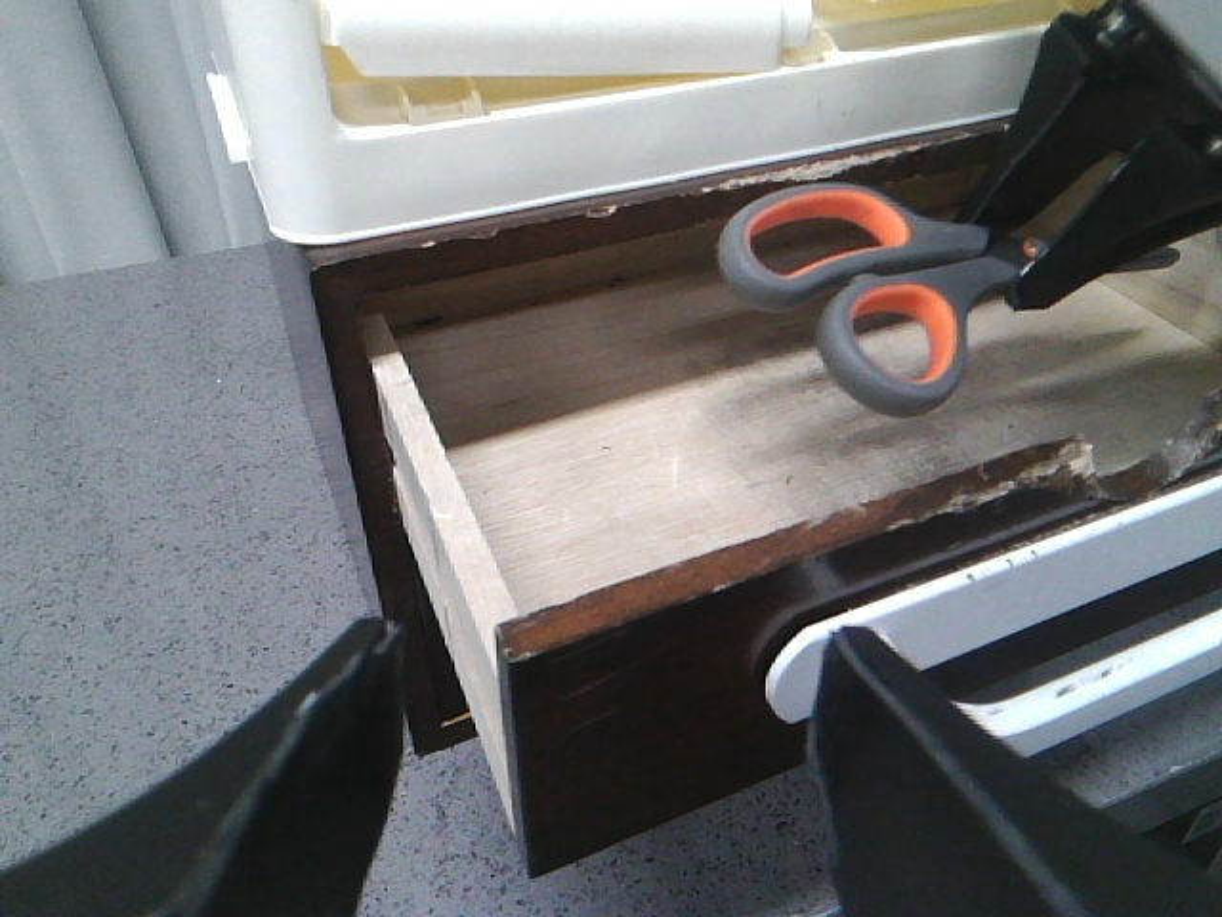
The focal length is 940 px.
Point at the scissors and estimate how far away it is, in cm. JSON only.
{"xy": [927, 272], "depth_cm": 26.3}
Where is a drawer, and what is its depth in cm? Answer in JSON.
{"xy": [642, 488], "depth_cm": 29.6}
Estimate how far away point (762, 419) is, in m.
0.33
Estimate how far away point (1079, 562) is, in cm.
21.6
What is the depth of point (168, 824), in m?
0.07
